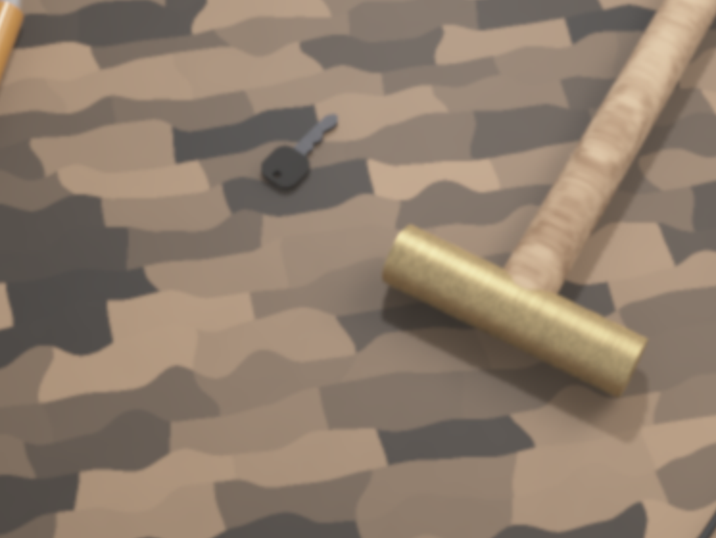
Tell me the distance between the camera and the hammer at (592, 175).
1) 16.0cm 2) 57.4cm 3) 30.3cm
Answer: 2
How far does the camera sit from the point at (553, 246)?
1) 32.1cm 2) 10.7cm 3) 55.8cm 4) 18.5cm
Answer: 3
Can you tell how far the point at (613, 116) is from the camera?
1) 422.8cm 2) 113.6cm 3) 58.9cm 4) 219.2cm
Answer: 3
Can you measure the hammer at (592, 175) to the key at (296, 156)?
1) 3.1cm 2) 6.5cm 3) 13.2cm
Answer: 3
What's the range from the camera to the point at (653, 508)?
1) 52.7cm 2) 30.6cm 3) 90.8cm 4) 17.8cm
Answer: 1
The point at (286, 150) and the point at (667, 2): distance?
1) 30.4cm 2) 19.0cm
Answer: 2
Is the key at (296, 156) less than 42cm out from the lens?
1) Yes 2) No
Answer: 2
